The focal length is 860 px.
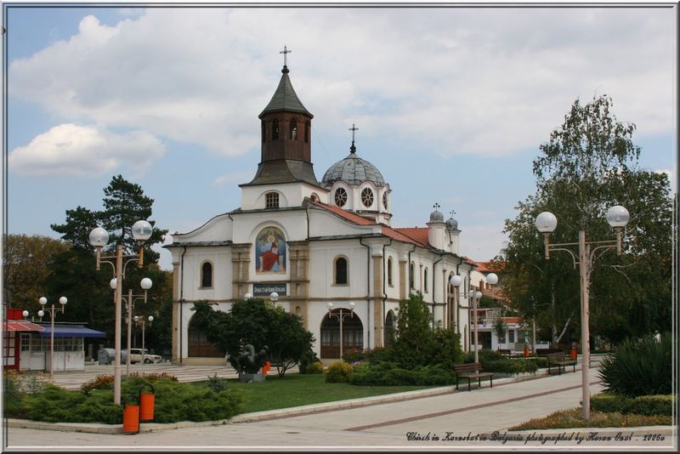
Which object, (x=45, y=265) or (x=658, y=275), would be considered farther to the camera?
(x=45, y=265)

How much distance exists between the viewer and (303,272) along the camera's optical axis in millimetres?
52938

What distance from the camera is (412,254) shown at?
56781 millimetres

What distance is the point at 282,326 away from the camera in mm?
34781

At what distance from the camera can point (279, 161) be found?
181 ft

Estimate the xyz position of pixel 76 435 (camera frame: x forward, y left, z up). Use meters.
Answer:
(15.32, 4.73, -3.74)

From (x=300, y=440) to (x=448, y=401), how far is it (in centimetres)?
962

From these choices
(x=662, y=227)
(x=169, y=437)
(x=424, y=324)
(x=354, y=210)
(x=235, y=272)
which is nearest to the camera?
(x=169, y=437)

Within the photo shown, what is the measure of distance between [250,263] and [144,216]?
67.7ft

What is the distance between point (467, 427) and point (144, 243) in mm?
55302

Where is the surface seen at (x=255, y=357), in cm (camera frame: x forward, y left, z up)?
(3262, 323, -498)

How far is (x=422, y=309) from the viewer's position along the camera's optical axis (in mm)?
31812

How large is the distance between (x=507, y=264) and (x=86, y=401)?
3898 centimetres

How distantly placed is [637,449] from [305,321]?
40436 millimetres

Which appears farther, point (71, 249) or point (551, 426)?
point (71, 249)

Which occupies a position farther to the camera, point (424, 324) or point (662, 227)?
point (662, 227)

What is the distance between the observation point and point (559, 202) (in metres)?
43.3

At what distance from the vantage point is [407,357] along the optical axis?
3098 cm

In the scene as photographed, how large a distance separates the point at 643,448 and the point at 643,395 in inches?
209

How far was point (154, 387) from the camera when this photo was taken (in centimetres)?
1767

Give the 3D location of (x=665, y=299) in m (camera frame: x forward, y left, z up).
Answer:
(46.88, -17.82, -3.98)

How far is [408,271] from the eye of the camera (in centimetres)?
5562

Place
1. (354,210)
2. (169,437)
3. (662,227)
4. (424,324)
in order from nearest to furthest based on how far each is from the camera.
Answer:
(169,437) → (424,324) → (662,227) → (354,210)
